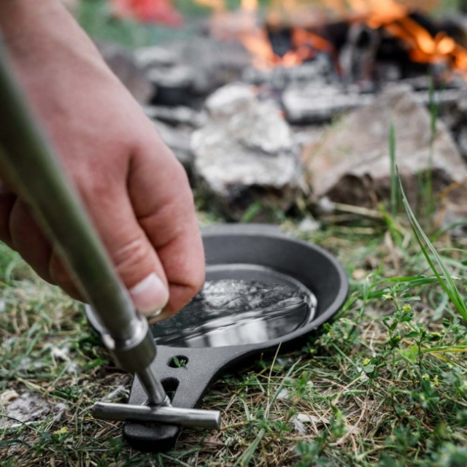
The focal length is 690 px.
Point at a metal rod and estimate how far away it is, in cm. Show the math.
Pixel: (157, 415)
Edges: (93, 409), (220, 419)
Span in the image = sqrt((220 - 93)^2 + (419 - 409)^2) = 127 px
Real span ≈ 6.7 cm
Distance = focal length * real span / span in the image = 690 * 6.7 / 127 = 36.4 cm
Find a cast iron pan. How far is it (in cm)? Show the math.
Pixel: (244, 340)
Edges: (125, 438), (309, 244)
Span in the image = sqrt((309 - 125)^2 + (438 - 244)^2) = 267 px
Real span ≈ 18.0 cm
Distance = focal length * real span / span in the image = 690 * 18.0 / 267 = 46.5 cm
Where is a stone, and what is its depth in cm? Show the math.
Pixel: (245, 155)
Edges: (226, 86), (261, 206)
Span in the image = sqrt((261 - 226)^2 + (206 - 86)^2) = 125 px
Real span ≈ 12.7 cm
Distance = focal length * real span / span in the image = 690 * 12.7 / 125 = 70.1 cm
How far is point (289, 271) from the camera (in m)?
0.530
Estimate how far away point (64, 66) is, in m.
0.320
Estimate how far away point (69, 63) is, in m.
0.322
